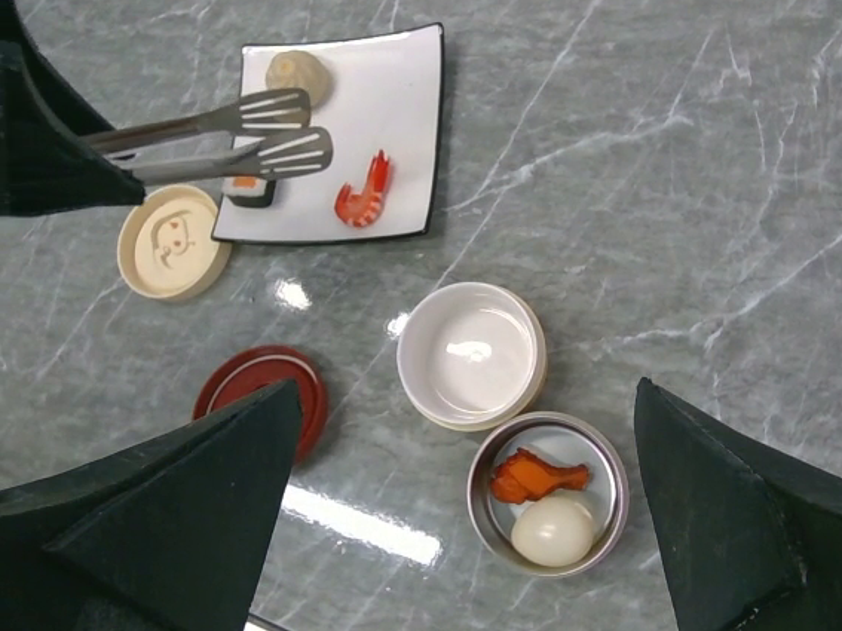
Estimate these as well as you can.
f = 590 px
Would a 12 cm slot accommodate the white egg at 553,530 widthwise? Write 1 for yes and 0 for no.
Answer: 1
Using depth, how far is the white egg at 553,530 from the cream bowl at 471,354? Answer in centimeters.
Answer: ~15.3 cm
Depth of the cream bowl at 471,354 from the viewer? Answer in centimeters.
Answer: ~48.4 cm
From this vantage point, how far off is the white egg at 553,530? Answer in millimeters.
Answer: ~410 mm
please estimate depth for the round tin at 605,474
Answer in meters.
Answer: ~0.445 m
